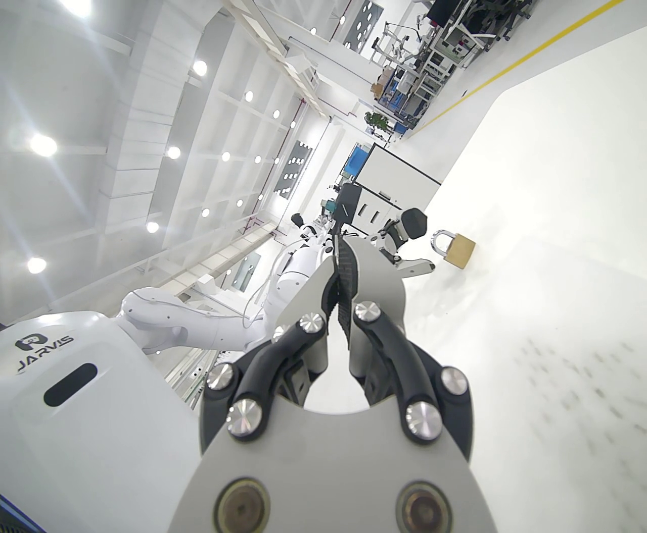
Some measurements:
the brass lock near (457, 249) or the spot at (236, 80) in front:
The brass lock near (457, 249).
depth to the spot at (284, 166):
6.49m.
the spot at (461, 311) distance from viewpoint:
0.31m.
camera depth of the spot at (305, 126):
6.30m.
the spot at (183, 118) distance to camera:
3.44m.
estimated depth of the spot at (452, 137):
3.05m.
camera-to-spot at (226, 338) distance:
0.60m.
